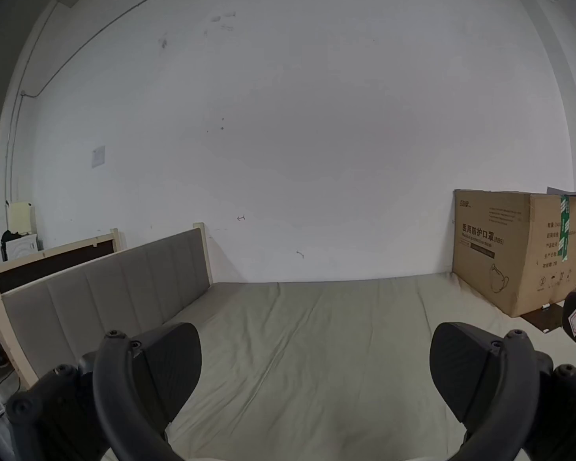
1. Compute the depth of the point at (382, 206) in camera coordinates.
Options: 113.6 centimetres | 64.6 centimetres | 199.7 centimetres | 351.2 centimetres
113.6 centimetres
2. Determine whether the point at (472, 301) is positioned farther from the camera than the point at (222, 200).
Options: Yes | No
No
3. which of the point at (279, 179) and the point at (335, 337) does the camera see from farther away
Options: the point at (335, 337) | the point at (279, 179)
the point at (279, 179)
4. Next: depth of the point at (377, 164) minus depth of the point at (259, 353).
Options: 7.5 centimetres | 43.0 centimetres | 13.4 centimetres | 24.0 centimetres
43.0 centimetres
